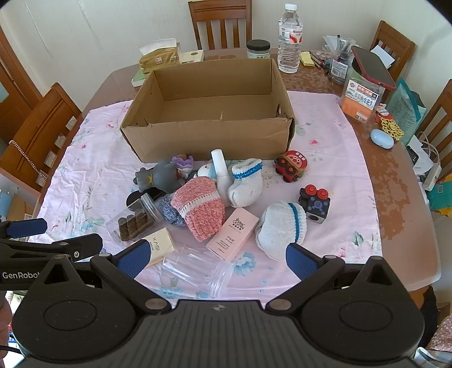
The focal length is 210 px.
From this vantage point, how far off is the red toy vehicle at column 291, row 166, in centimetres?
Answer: 34 cm
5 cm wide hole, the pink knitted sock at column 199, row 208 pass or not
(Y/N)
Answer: N
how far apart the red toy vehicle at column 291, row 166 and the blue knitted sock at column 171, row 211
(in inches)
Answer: 8 in
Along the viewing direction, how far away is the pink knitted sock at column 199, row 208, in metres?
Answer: 0.29 m
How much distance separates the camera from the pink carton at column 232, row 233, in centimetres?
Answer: 30 cm
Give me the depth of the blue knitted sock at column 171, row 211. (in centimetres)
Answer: 31 cm
